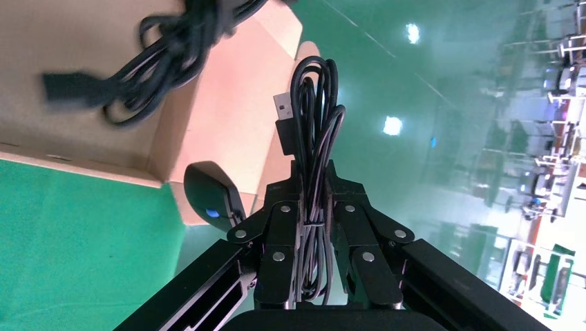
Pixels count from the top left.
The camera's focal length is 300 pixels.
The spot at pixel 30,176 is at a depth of 29 centimeters.
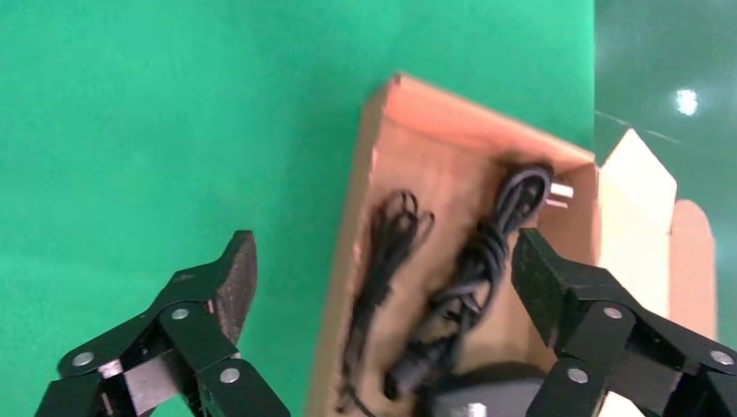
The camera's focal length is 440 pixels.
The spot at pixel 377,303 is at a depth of 30 centimeters.
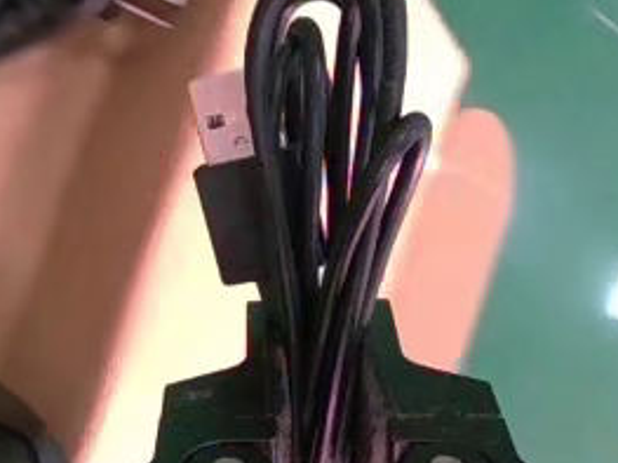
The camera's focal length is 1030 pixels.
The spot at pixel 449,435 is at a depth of 12 centimeters.
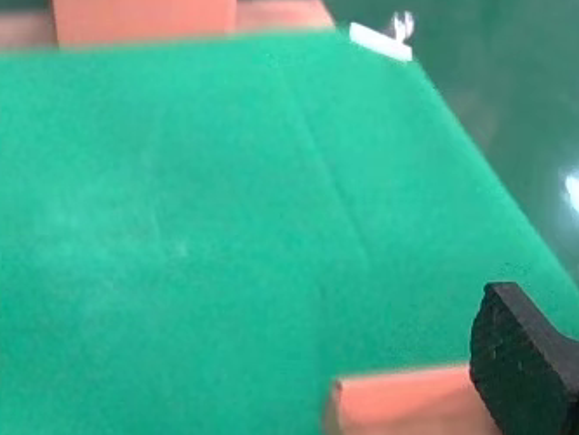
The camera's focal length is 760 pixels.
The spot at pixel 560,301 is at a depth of 61 centimeters.
